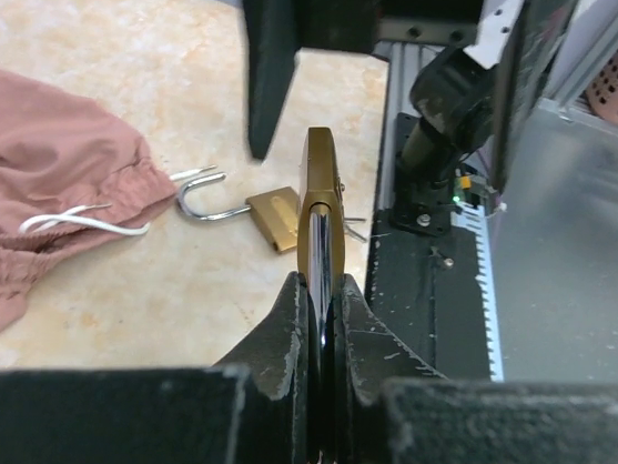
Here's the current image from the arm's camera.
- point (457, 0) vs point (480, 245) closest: point (457, 0)
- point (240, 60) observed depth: 24.1 inches
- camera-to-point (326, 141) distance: 7.0 inches
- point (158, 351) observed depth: 14.1 inches
